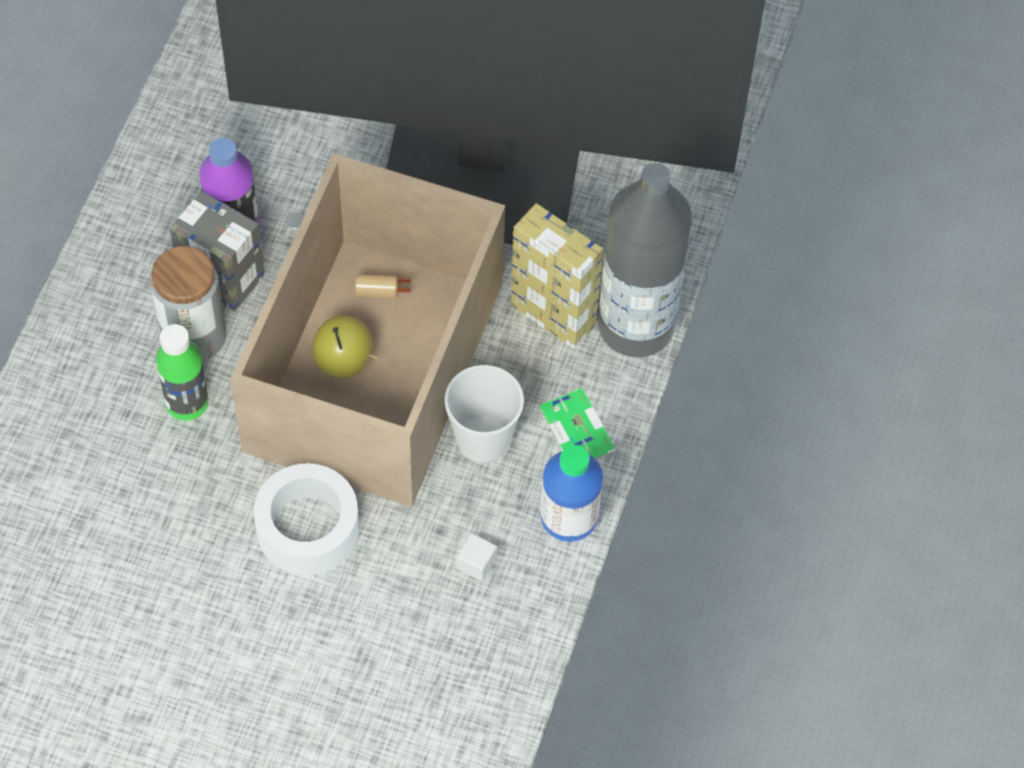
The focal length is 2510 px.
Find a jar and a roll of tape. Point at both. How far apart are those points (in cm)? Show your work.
Jar: at (189, 297), depth ≈ 270.2 cm
Roll of tape: at (304, 487), depth ≈ 272.9 cm
Offset in the image plane ≈ 23.9 cm
Depth offset = 272.9 - 270.2 = 2.7 cm
Distance = sqrt(offset in the image plane^2 + depth offset^2) = sqrt(23.9^2 + 2.7^2) = 24.1 cm
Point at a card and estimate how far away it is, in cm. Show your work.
Location: (577, 423)
Edge pixels: (560, 397), (592, 455)
Apparent size = sqrt((592 - 560)^2 + (455 - 397)^2) = 66 px
Physical size ≈ 7.8 cm
Distance from the camera = focal length * physical size / apparent size = 2510 * 7.8 / 66 = 296.6 cm
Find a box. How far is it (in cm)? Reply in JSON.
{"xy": [223, 245], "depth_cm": 277.0}
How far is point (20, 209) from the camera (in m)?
3.899
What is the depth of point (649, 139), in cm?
281.9
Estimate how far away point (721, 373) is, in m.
3.788
